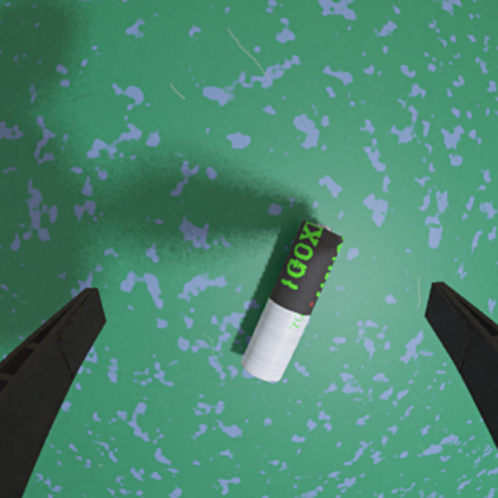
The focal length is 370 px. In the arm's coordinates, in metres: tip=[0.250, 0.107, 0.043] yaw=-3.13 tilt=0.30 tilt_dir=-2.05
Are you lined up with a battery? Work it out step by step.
Battery: pixel (292, 300)
Spot straight below the gripper: (244, 264)
Gap right in the image ≈ 0.016 m
Gap up in the image ≈ -0.012 m
Image right, in the arm's axes = (cos(yaw), sin(yaw)) = (cos(-3.13), sin(-3.13)) = (-1.000, -0.012)
Image up, in the arm's axes = (-sin(yaw), cos(yaw)) = (0.012, -1.000)
Move = gap right × image right + gap up × image up = 0.016 × (-1.000, -0.012) + (-0.012) × (0.012, -1.000) = (-0.016, 0.012) m
New position = tip + move = (0.250, 0.107) + (-0.016, 0.012) = (0.234, 0.119) m
Distance to move = √((-0.016)² + 0.012²) = 0.02000 m
Lined up (within 0.02 m)? 0.02000 ≥ 0.02, so no
